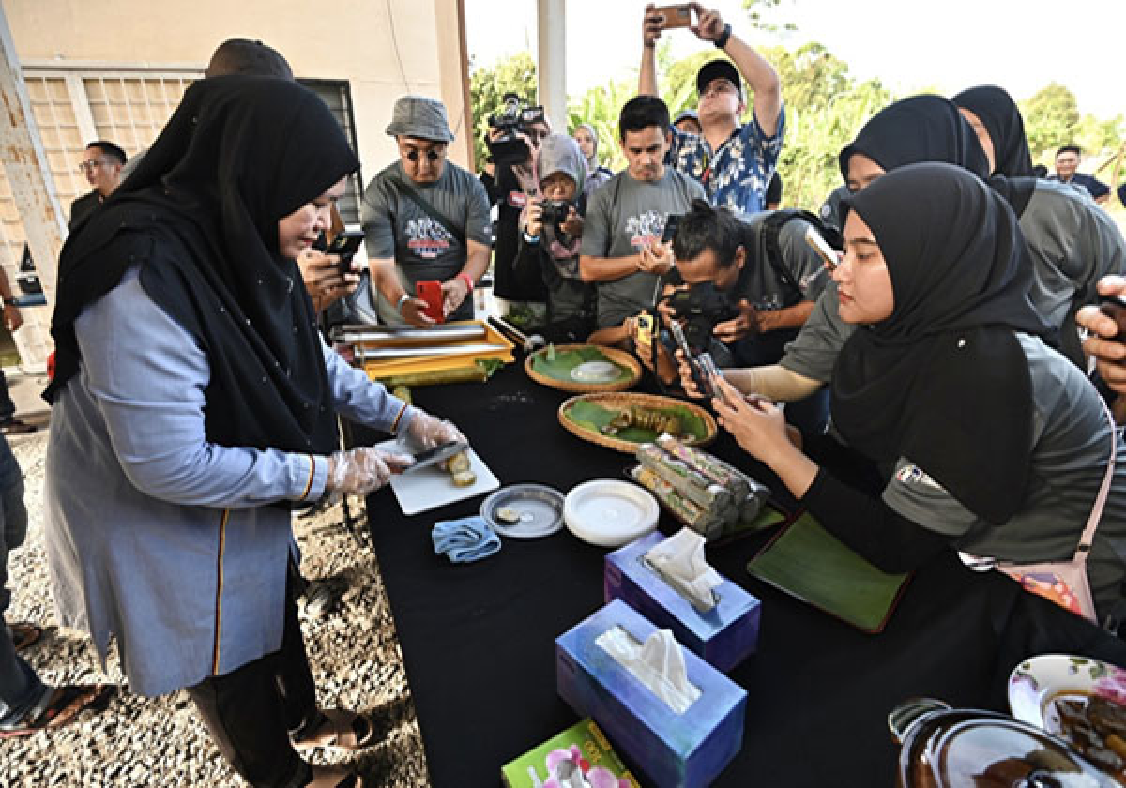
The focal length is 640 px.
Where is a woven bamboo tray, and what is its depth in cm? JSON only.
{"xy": [633, 400], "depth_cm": 156.4}
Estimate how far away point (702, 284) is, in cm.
182.8
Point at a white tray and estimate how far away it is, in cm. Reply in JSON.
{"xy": [436, 484], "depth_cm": 125.1}
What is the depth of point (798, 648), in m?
0.890
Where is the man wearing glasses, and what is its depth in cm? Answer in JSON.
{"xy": [425, 220], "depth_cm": 226.8}
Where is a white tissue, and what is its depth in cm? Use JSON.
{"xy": [654, 665], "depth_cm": 74.3}
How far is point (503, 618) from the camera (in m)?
0.948
